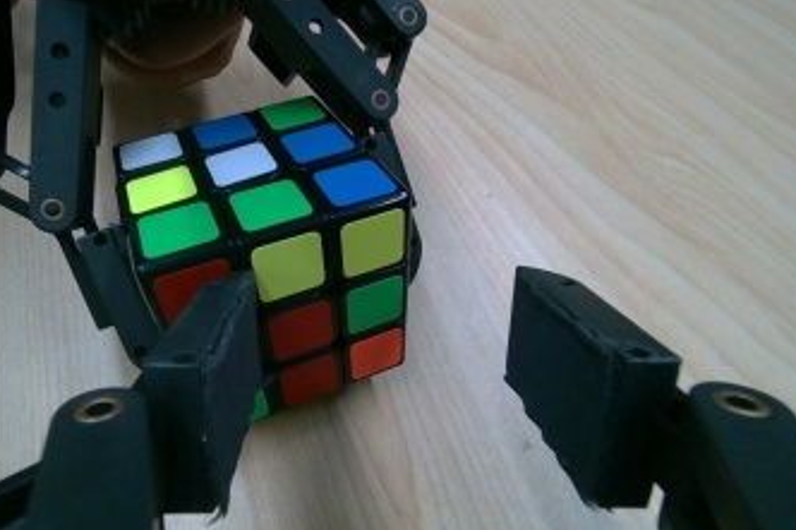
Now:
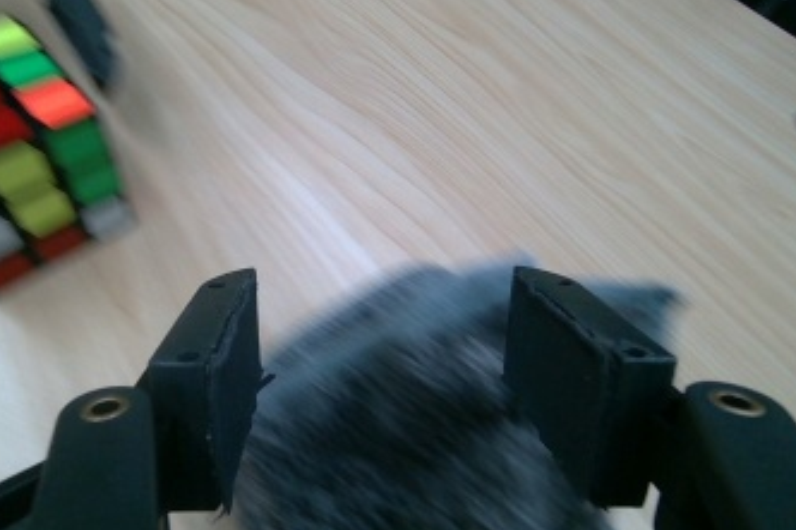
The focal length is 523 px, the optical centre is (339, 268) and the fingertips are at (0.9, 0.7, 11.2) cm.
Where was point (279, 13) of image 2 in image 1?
[567, 96]
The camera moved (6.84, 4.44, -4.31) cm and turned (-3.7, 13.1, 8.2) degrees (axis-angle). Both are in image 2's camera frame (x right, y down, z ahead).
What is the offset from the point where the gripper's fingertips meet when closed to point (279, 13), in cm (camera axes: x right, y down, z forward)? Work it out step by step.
Same point in image 1: (567, 96)
Lens distortion: small
Corrected for the turn = (567, 96) rotated by (3.7, -13.1, -8.2) degrees = (412, 49)
Parallax in x = 412 − 279 = 133 px
Pixels from centre = 412 − 339 = 73 px
Depth = (focal length × move right − pixels from centre × move ahead) ÷ parallax = (523 × 6.84 − 73 × (-4.31)) ÷ 133 = (3577.32 − (-314.63)) ÷ 133 = 3891.95 ÷ 133 = 29.3 cm
Right of the camera = (x − centre x) × depth ÷ focal length = (279 − 339) × 29.3 ÷ 523 = -3.4 cm
Down from the camera = (y − centre y) × depth ÷ focal length = (13 − 268) × 29.3 ÷ 523 = -14.3 cm
From the fingertips = (right, down, depth) − fingertips = (-3.4, -14.3, 29.3) − (0.9, 0.7, 11.2) = (-4.3, -15.0, 18.1) cm
Between the fingers? no
